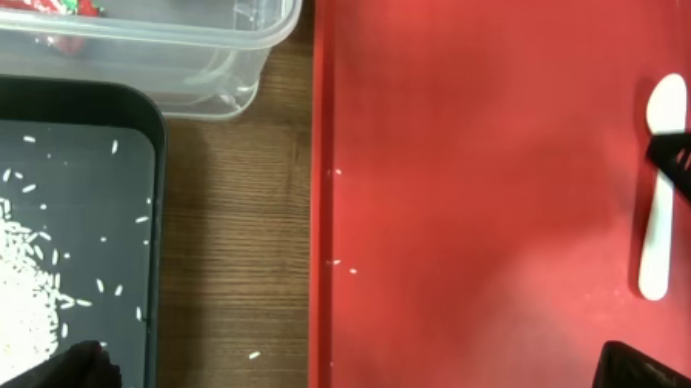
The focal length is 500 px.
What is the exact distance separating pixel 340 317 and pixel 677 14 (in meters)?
0.342

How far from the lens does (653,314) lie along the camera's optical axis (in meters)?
0.330

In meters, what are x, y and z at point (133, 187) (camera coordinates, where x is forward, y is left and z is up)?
(0.266, 0.112, 0.004)

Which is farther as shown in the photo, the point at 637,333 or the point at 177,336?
the point at 637,333

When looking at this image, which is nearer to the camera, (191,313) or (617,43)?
(191,313)

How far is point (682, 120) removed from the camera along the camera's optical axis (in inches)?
13.65

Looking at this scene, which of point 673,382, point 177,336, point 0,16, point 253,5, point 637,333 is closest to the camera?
point 673,382

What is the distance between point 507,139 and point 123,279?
0.242 meters

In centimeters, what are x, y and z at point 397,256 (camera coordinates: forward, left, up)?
(29.4, -3.1, -3.7)

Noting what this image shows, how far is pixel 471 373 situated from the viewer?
0.967ft

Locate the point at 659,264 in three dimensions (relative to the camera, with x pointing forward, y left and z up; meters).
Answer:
(0.326, -0.209, -0.047)

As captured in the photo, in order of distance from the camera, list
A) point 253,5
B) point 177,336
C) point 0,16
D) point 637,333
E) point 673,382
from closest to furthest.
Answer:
point 673,382 < point 0,16 < point 177,336 < point 253,5 < point 637,333

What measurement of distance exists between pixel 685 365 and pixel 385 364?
0.701ft

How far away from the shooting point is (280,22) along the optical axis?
187 millimetres

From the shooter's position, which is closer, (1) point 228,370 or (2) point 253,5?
(1) point 228,370

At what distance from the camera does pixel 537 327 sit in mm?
309

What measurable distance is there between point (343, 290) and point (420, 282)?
4.7 cm

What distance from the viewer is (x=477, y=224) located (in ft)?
1.015

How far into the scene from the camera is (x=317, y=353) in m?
0.266

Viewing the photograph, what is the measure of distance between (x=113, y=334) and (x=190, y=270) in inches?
1.89

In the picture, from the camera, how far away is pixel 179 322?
263mm

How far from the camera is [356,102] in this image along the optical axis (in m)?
0.301

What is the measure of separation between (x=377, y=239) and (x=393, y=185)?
0.034 m
